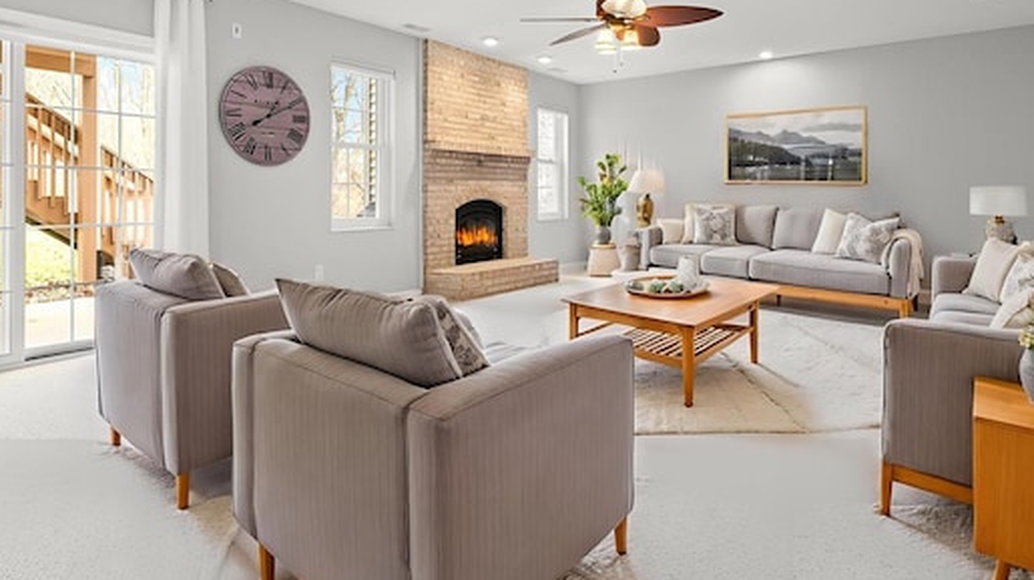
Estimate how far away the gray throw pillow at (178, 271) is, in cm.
229.5
